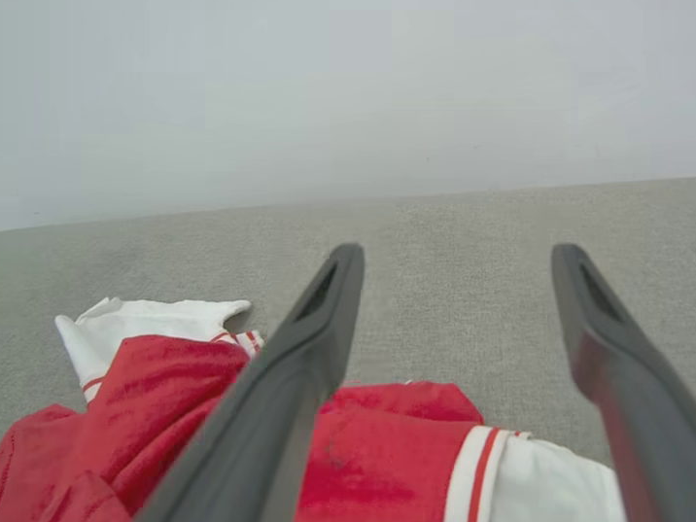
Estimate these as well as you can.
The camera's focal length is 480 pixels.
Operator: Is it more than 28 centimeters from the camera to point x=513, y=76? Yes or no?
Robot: Yes
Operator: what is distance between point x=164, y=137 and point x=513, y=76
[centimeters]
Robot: 51.1 centimeters
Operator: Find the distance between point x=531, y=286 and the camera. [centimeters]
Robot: 33.8 centimeters
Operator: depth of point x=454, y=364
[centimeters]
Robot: 30.1 centimeters
